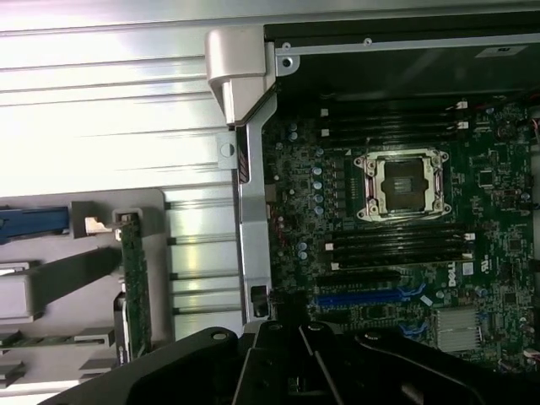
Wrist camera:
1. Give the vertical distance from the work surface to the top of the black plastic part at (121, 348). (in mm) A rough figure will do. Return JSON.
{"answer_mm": 79}
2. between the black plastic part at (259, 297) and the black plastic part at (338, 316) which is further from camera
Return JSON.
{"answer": "black plastic part at (338, 316)"}
